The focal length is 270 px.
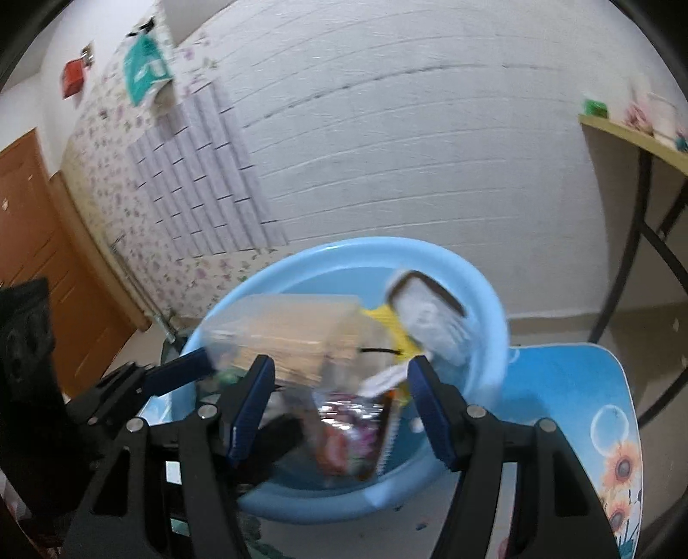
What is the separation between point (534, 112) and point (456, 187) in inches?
11.56

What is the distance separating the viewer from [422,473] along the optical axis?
0.085 meters

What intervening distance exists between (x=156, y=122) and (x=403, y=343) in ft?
3.386

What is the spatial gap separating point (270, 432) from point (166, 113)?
99.2 centimetres

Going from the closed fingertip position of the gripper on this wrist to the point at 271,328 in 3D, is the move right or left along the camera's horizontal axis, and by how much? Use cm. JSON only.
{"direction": "left", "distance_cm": 4.5}

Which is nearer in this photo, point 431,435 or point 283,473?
point 431,435

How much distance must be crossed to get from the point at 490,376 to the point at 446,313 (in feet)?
0.155

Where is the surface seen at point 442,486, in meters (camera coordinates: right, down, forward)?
(0.074, 0.144, 0.143)

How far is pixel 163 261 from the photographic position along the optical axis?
1.117m

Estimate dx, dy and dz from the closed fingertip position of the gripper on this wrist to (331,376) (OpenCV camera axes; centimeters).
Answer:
(-0.6, 0.9, 0.5)

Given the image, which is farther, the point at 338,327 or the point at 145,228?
the point at 145,228

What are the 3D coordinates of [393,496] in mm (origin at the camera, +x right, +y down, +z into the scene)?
(21, 83, 81)

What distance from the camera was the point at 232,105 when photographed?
0.553 meters

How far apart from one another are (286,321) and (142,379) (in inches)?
4.10

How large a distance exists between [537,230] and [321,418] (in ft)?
2.404

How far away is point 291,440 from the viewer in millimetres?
98

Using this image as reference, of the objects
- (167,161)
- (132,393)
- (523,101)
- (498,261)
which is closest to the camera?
(132,393)

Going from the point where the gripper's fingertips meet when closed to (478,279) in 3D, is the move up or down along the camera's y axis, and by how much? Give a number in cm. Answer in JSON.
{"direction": "up", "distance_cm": 4.4}

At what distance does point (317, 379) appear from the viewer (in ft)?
0.422

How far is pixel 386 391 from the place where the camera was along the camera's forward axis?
0.120 metres

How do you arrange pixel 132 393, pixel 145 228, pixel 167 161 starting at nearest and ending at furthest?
pixel 132 393 → pixel 167 161 → pixel 145 228

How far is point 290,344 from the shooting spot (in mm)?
145

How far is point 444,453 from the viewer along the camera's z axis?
0.067m

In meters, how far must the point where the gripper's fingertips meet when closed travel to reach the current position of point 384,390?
0.025

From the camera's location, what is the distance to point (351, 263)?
0.274 meters

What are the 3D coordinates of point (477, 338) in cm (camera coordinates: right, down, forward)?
(8.4, 3.0, 14.5)

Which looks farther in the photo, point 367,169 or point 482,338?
point 367,169
